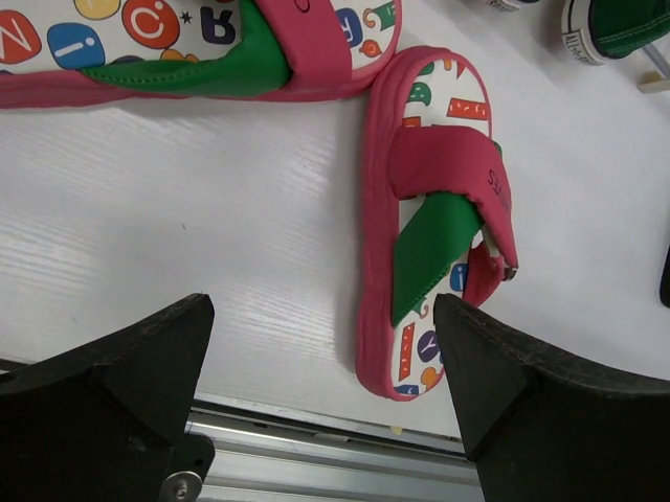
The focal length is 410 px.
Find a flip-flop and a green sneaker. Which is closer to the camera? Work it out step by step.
Flip-flop: pixel (429, 146), depth ≈ 24.0 cm
Green sneaker: pixel (603, 30), depth ≈ 28.9 cm
Depths: 24.0 < 28.9
Closer: flip-flop
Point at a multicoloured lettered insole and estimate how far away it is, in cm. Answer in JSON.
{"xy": [447, 96], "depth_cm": 26.8}
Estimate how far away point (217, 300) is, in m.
0.280
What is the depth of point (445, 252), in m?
0.232
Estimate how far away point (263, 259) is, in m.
0.287
